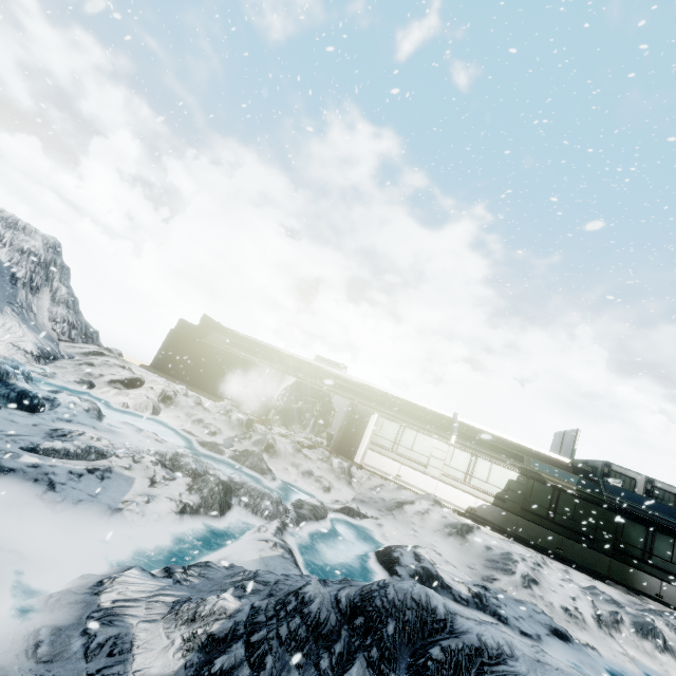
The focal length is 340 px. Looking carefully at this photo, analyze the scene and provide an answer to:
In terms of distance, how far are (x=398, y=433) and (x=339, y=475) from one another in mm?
4584

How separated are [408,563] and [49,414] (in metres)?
8.94

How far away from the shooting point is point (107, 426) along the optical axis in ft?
30.4

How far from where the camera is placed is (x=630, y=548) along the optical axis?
14.0 metres

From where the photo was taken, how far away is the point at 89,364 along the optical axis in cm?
1447

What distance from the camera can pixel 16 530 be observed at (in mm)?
3934

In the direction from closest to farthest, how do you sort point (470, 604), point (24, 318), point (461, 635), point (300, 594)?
1. point (461, 635)
2. point (300, 594)
3. point (470, 604)
4. point (24, 318)

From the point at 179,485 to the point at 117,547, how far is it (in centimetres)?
190

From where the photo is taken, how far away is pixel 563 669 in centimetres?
264

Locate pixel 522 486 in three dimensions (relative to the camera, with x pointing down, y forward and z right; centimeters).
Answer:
(675, 1538, 838)

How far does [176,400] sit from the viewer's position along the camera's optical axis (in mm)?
14492

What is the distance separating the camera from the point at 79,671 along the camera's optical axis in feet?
8.14

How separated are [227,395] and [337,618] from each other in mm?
17898

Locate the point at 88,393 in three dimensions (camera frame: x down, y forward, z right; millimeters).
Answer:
(2035, 12406, -9169)

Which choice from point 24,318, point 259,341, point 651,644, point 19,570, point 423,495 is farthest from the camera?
point 259,341

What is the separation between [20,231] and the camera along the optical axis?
17797 millimetres

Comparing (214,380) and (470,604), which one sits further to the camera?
(214,380)

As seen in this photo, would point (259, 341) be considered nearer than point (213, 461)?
No

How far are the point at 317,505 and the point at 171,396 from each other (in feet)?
27.5

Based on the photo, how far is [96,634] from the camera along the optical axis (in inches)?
107

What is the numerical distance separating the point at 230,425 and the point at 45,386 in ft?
21.1

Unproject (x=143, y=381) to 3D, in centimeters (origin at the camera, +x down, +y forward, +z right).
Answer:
(195, 1505, -868)

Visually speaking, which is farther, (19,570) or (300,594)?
(19,570)
